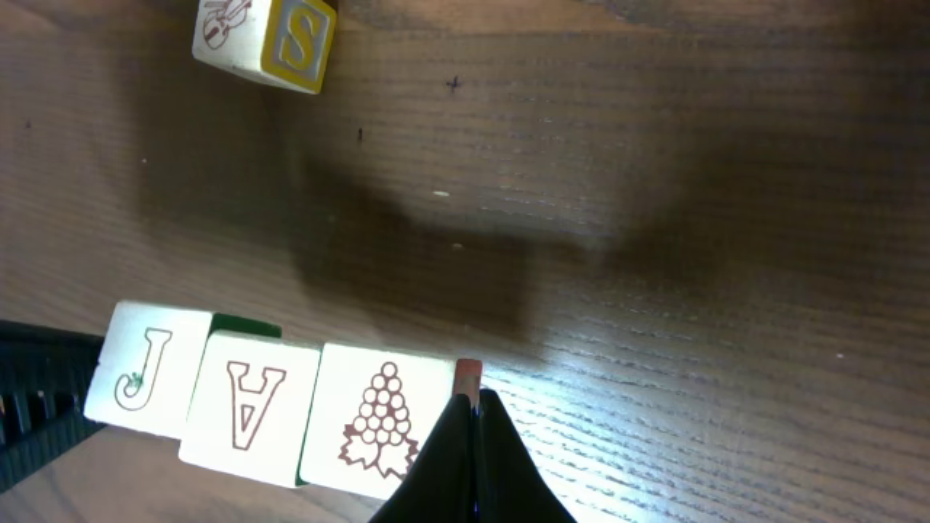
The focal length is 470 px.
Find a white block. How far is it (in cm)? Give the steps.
Pixel: (382, 394)
Edge pixels: (362, 493), (391, 351)
Apparent span = sqrt((391 - 362)**2 + (493 - 351)**2) = 145 px
Real span ~ 2.8 cm
Depth = focal length * real span / apparent span = 470 * 2.8 / 145 = 9.1 cm
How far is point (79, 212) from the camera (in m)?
0.225
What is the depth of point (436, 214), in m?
0.155
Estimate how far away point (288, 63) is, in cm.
15.2
